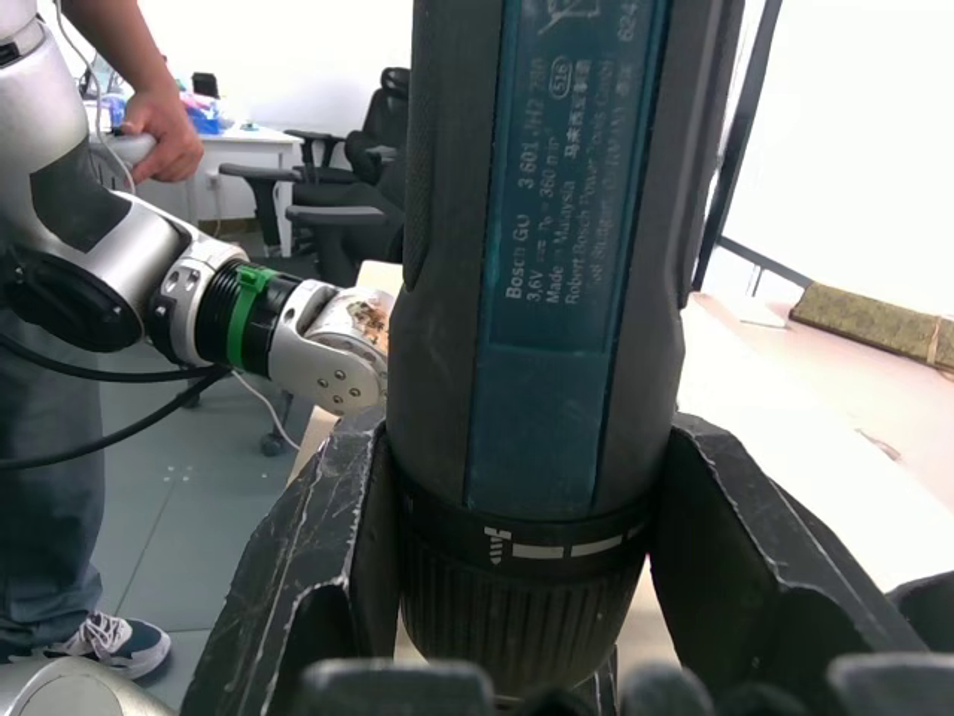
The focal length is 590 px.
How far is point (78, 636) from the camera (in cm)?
85.9
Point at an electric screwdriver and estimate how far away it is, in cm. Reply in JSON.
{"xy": [568, 115], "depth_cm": 5.8}
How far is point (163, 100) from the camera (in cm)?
62.5
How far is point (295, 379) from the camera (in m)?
0.288
